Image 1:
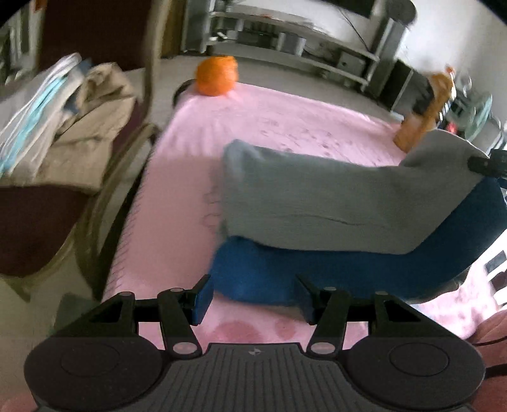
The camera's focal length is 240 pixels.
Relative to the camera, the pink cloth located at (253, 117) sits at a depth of 44.7 centimeters.
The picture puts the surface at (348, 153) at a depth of 44.4 centimeters.
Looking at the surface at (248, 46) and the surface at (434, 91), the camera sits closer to the surface at (434, 91).
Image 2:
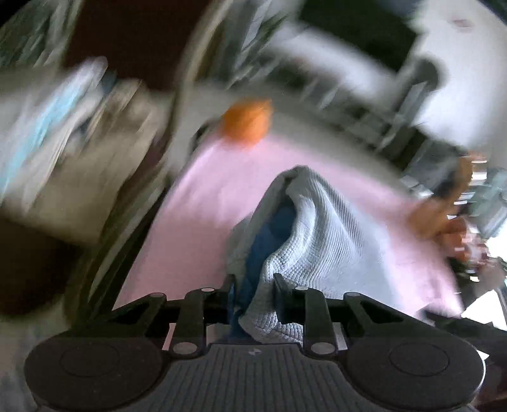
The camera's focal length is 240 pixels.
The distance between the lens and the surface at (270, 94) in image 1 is 53.6 centimeters.
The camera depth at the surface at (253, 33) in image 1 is 166.2 centimeters.
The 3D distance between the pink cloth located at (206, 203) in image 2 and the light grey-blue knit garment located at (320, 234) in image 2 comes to 20.6 centimeters.
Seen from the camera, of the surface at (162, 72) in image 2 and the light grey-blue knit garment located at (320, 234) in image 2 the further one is the surface at (162, 72) in image 2.
